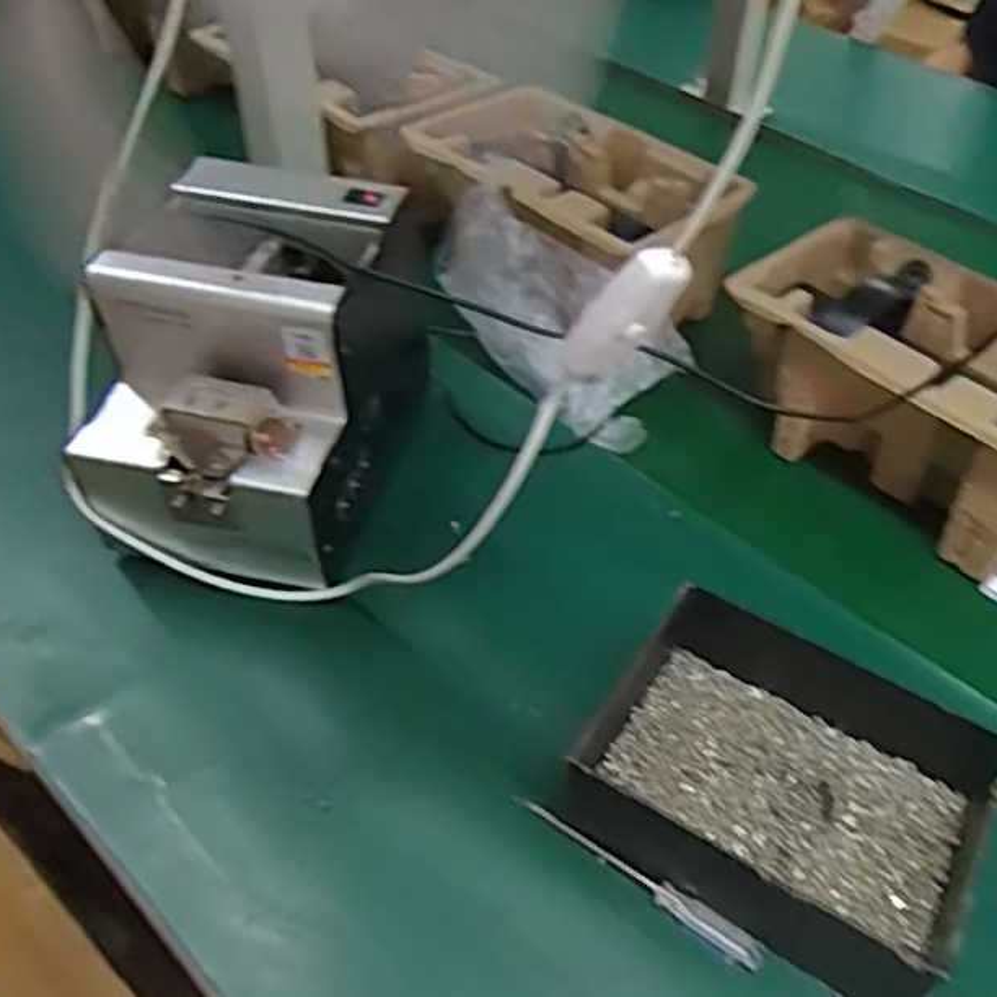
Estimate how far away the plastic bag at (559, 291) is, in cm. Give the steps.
Opposite edges: (436, 250), (647, 433)
Real size across the line of sight ≈ 18.4 cm
Apparent size = √((647 - 436)² + (433 - 250)²) = 279 px
Focal length ≈ 940 px
Distance = focal length · real size / apparent size = 940 · 18.4 / 279 = 62.0 cm
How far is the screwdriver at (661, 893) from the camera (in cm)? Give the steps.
Opposite edges: (525, 799), (755, 970)
Real size across the line of sight ≈ 12.4 cm
Apparent size = √((755 - 525)² + (970 - 799)²) = 287 px
Distance = focal length · real size / apparent size = 940 · 12.4 / 287 = 40.6 cm
